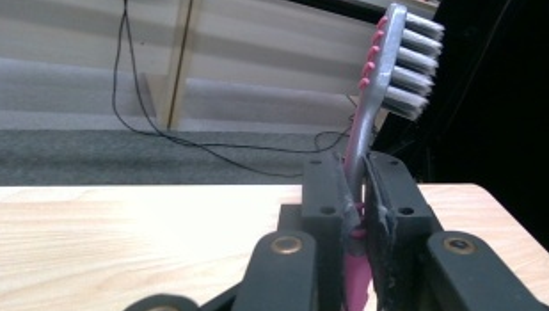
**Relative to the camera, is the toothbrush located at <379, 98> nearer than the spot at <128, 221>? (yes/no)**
Yes.

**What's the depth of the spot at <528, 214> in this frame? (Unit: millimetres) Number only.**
1190

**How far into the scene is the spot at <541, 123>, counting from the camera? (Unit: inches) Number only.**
45.5

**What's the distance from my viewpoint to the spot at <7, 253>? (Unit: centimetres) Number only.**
31.0

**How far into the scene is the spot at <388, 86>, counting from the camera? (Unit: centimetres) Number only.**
9.5

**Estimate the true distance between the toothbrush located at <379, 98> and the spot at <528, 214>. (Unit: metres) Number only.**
1.383

